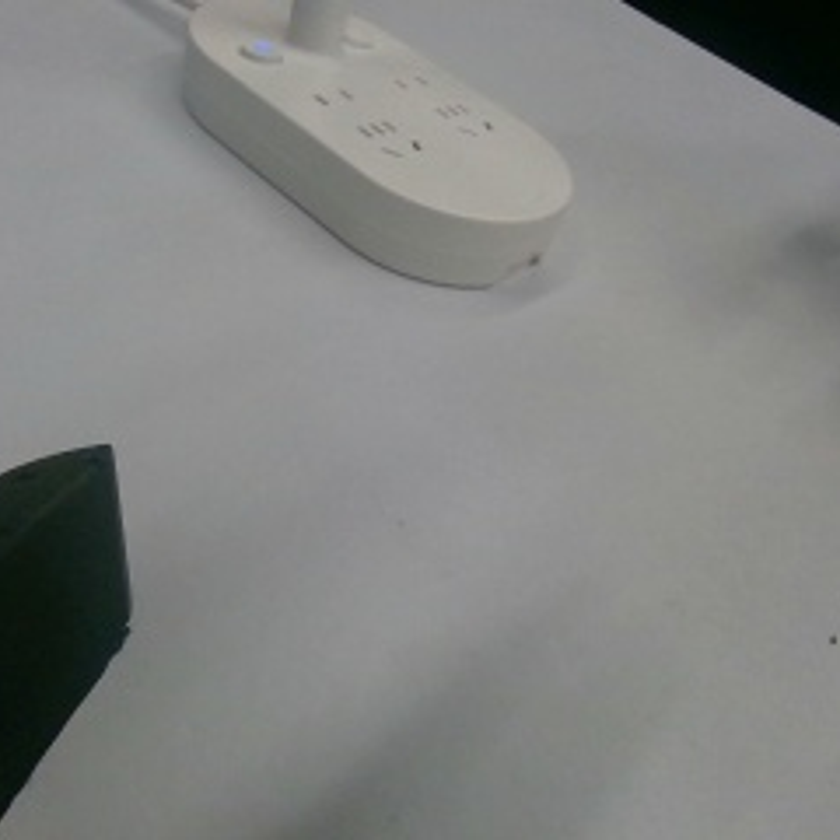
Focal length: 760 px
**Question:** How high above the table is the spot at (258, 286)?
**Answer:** 0.0 centimetres

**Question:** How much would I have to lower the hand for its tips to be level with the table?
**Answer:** 8.1 centimetres

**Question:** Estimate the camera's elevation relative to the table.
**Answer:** 16.4 centimetres

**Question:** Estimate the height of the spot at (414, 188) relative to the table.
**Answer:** 3.1 centimetres

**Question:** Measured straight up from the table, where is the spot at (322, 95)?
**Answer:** 3.1 centimetres

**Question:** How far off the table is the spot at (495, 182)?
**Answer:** 3.1 centimetres

